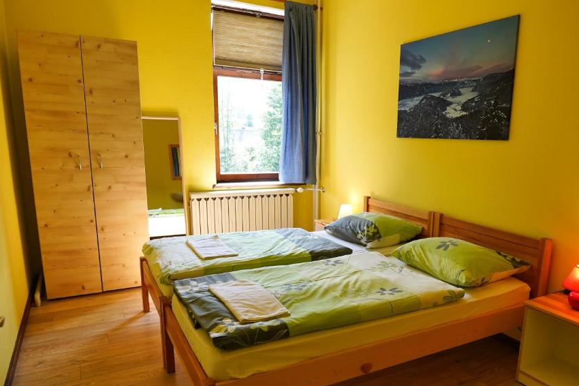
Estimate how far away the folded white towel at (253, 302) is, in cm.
222.3
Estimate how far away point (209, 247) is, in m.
3.162
